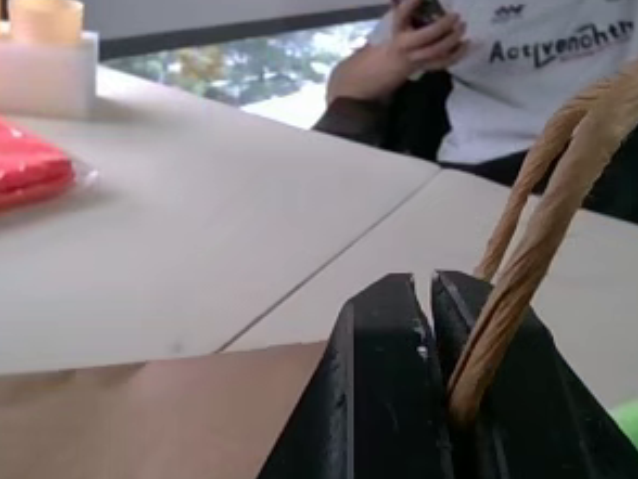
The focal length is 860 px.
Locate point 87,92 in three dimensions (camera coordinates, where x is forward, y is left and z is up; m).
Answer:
(0.713, 0.190, 0.121)

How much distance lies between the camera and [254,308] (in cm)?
47.0

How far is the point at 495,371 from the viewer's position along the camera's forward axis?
0.068 metres

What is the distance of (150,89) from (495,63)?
57.0 cm

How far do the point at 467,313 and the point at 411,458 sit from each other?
0.055ft

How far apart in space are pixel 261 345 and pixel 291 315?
0.037m

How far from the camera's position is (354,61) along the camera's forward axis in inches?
49.45

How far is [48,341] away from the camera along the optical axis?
0.416 metres

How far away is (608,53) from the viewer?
3.777 feet

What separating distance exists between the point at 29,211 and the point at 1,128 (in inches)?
3.68

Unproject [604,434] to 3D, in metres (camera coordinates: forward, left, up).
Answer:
(0.065, -0.022, -0.015)

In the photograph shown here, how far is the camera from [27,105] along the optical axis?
2.264 ft

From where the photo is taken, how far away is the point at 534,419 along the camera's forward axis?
6.4 cm

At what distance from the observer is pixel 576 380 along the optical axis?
0.228 feet

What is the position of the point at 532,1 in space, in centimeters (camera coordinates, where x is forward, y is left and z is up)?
(117.9, -29.2, 32.7)

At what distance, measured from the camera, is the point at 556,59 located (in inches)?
46.00
